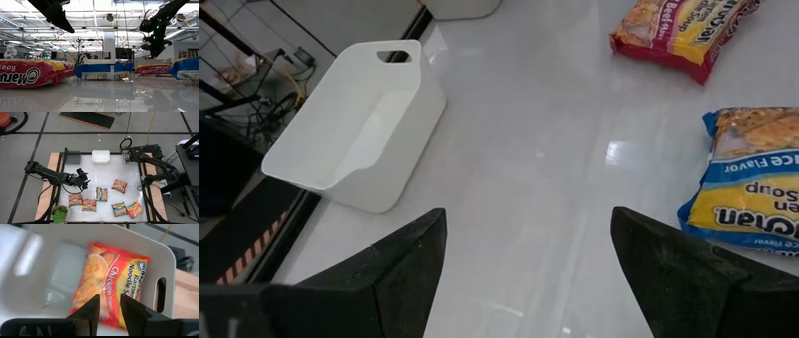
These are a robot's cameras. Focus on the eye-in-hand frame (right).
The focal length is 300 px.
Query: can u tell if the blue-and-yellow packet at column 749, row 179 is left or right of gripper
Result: Hmm, right.
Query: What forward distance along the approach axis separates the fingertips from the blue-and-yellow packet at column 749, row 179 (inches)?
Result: Still 3.9 in.
